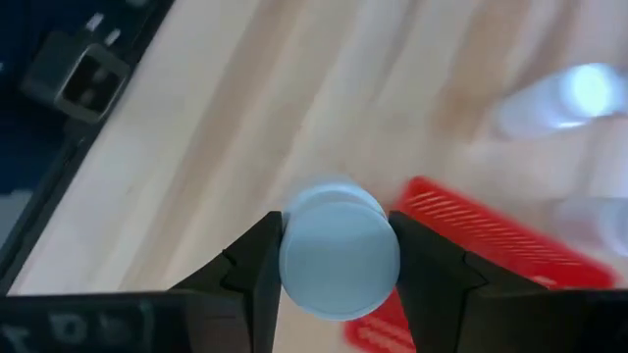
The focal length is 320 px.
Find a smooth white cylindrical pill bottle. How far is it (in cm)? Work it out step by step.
Location: (338, 249)
Opposite edges: (339, 182), (339, 321)
Apparent span = 321 − 182 = 139 px
True span ≈ 4.4 cm
Distance from the camera = focal length × true span / apparent span = 320 × 4.4 / 139 = 10.1 cm
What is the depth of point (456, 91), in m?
0.269
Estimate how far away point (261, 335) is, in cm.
7.5
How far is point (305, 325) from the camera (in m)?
0.246
